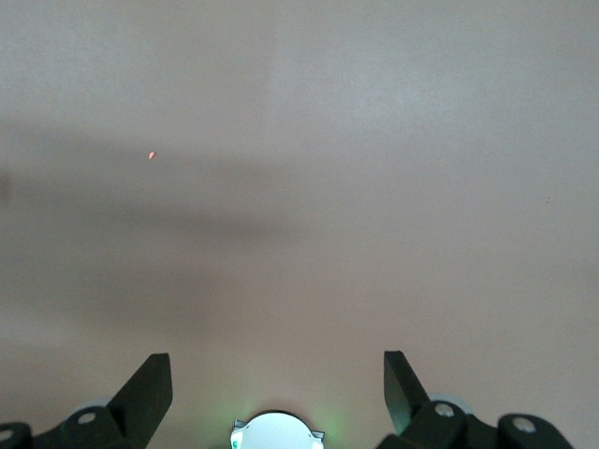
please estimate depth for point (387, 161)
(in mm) 576 mm
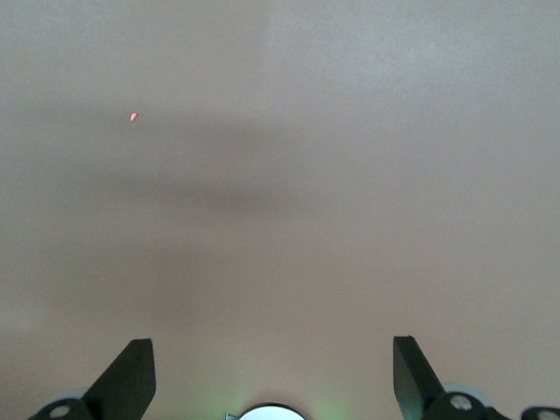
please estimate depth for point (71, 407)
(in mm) 110 mm
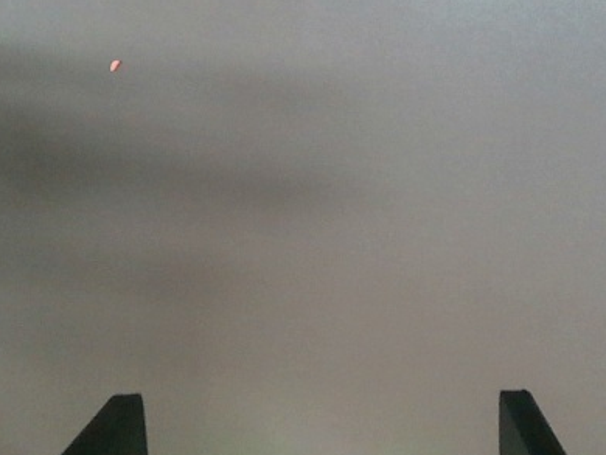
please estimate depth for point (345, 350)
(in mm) 678 mm
